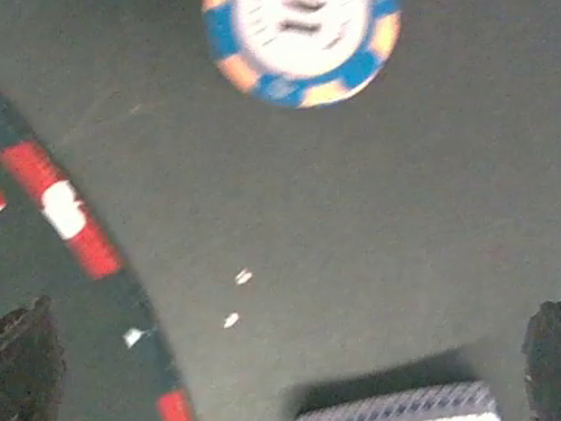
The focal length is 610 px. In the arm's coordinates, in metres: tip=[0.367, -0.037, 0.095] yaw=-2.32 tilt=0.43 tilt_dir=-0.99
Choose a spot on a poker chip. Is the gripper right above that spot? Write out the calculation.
Poker chip: pixel (300, 6)
Spot straight below the gripper: (259, 226)
Error right in the image ≈ 0.006 m
Error up in the image ≈ 0.058 m
Image right, in the arm's axes = (cos(yaw), sin(yaw)) = (cos(-2.32), sin(-2.32)) = (-0.681, -0.732)
Image up, in the arm's axes = (-sin(yaw), cos(yaw)) = (0.732, -0.681)
Move = error right × image right + error up × image up = 0.006 × (-0.681, -0.732) + 0.058 × (0.732, -0.681) = (0.038, -0.044) m
New position = tip + move = (0.367, -0.037) + (0.038, -0.044) = (0.405, -0.081) m
Length of the move = √(0.038² + (-0.044)²) = 0.058 m
Lined up (within 0.02 m)? 0.058 ≥ 0.02, so no
